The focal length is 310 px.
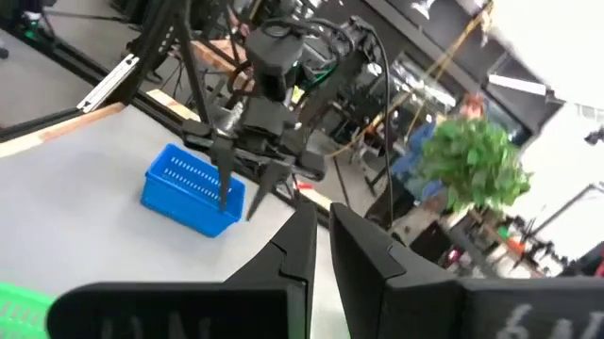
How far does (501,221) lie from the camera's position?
3.461 m

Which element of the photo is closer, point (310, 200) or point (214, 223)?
point (214, 223)

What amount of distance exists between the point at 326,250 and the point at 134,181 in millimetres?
414

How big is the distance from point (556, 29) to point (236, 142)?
4.114 meters

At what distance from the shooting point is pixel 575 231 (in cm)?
319.3

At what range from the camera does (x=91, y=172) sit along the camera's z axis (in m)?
0.448

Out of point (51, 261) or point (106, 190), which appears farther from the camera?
point (106, 190)

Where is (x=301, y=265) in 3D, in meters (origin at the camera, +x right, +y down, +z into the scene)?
(0.000, 0.020, 0.064)

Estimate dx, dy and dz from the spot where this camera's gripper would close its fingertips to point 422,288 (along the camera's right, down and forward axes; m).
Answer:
(0.007, -0.001, -0.065)

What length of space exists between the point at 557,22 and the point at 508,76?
0.997m

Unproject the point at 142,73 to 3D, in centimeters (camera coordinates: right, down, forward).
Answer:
(-33.2, -19.7, 64.0)

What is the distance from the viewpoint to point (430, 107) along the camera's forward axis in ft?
14.208

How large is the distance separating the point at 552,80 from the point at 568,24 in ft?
2.868

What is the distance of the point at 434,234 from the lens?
353.9cm

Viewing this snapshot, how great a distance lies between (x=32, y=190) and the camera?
0.369 meters

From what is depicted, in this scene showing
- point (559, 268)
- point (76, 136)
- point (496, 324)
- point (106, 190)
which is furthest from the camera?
point (559, 268)

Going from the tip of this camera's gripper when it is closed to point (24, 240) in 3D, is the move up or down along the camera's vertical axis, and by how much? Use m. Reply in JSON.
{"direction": "down", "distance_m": 0.058}

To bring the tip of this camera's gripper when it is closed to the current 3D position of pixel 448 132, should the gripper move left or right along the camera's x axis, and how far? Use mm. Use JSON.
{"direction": "right", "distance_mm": 288}

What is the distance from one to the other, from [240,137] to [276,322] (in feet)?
1.138

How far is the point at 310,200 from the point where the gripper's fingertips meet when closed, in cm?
71.2

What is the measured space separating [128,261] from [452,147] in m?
0.573

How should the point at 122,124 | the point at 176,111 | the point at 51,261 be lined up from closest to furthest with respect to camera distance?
1. the point at 51,261
2. the point at 122,124
3. the point at 176,111

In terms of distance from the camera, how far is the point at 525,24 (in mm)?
3393

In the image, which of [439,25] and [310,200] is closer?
[310,200]

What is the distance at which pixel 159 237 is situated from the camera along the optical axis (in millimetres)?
431

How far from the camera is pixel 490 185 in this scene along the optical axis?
0.575 m

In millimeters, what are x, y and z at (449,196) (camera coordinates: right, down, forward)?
(312, 60, 640)
